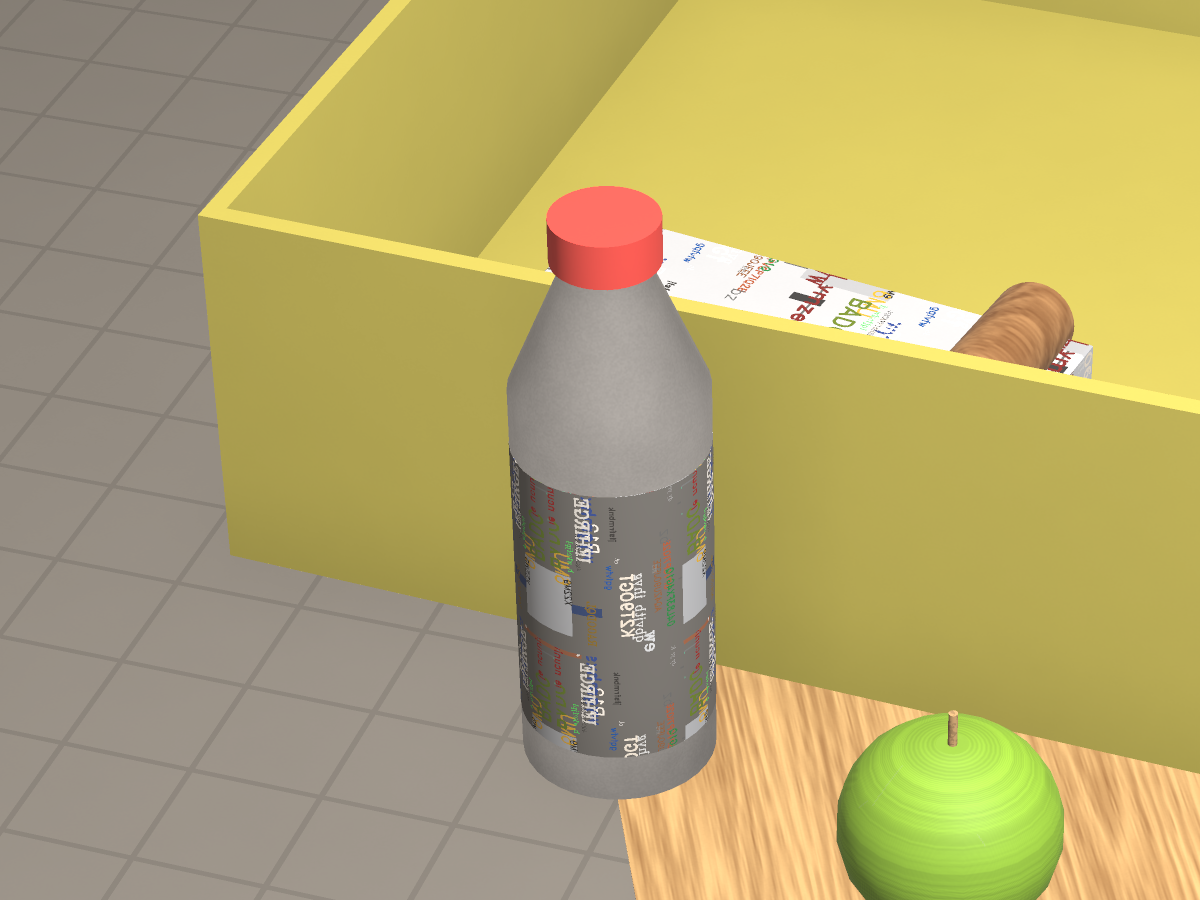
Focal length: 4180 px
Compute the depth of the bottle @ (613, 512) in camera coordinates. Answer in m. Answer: 1.10
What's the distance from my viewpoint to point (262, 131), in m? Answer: 1.46
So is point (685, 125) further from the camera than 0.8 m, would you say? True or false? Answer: True.
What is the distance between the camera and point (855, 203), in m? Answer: 1.40
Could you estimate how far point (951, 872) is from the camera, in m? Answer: 1.07
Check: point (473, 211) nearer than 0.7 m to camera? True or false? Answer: False.
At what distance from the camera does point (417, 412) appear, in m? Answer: 1.19
